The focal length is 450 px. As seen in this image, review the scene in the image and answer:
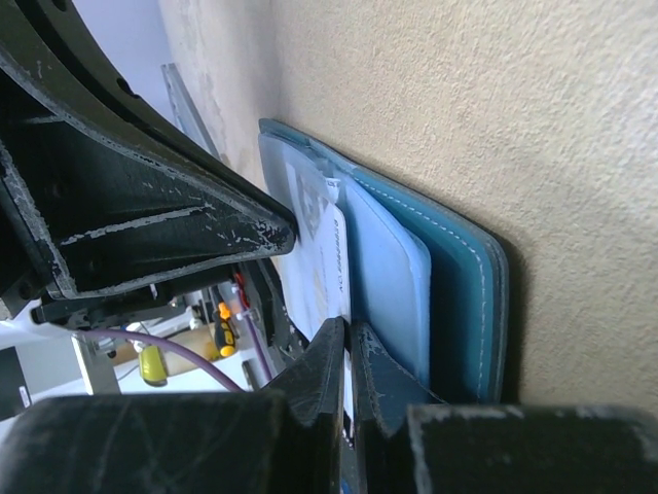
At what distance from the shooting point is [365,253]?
12.7 centimetres

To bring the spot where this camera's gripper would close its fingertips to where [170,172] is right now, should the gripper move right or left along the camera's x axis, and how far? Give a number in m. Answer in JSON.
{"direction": "left", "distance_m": 0.060}

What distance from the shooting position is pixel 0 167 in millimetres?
138

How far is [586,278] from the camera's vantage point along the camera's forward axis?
0.065 m

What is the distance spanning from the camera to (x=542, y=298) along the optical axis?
0.075 metres

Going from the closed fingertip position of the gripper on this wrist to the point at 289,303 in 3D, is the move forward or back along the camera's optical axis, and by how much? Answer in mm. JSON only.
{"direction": "forward", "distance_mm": 82}

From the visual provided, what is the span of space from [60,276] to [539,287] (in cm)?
15.4

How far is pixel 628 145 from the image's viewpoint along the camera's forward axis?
0.173ft

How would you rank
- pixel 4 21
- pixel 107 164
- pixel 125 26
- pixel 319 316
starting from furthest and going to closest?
pixel 125 26 → pixel 319 316 → pixel 107 164 → pixel 4 21

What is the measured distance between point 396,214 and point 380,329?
0.037 m

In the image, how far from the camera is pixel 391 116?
0.105 meters

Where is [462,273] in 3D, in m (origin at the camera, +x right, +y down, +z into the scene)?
(0.027, 0.005, 0.087)

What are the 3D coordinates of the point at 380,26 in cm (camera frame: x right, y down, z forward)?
(1.2, -4.8, 9.8)

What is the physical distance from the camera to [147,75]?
22.64 inches

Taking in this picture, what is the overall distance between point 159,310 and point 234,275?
0.223ft

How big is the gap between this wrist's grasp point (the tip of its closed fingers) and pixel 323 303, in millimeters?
27

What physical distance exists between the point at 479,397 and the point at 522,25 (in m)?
0.070

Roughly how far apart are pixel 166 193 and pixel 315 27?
0.249 feet

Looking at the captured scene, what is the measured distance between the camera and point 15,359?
1.066m

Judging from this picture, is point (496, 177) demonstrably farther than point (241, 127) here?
No

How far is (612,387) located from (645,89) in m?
0.044

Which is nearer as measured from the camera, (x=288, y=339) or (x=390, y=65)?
(x=390, y=65)

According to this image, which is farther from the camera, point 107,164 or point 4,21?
point 107,164

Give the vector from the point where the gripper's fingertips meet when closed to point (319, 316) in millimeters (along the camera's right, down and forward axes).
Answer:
(-11, 0, 34)

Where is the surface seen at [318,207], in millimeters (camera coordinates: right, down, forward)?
(-3, -13, 147)

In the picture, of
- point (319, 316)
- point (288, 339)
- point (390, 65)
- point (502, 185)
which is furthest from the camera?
point (288, 339)

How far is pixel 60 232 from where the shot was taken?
15.3cm
